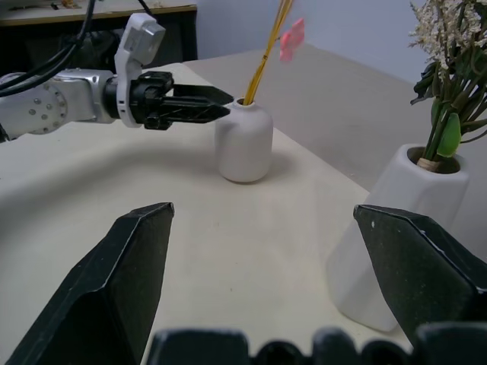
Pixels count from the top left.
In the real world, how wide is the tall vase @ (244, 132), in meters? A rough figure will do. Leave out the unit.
0.07
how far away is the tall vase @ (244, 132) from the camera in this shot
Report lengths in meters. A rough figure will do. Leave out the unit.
0.33
